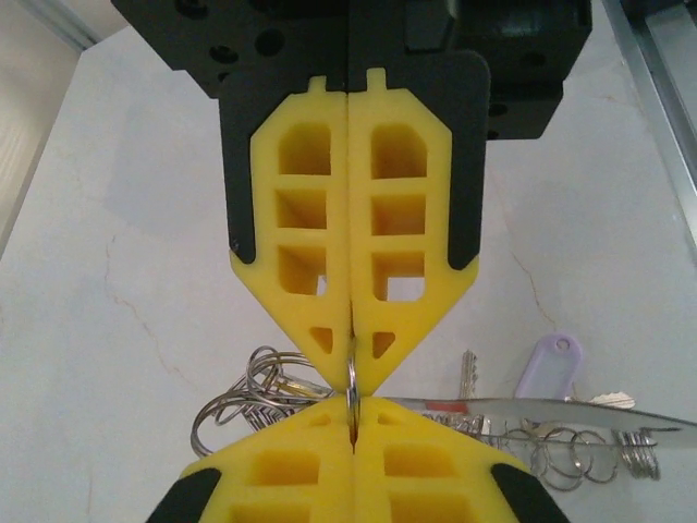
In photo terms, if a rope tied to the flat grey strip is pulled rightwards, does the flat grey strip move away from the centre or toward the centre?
away from the centre
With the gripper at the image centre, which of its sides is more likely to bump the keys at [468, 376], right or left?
right
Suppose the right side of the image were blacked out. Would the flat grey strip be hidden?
yes
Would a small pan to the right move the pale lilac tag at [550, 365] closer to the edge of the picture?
no
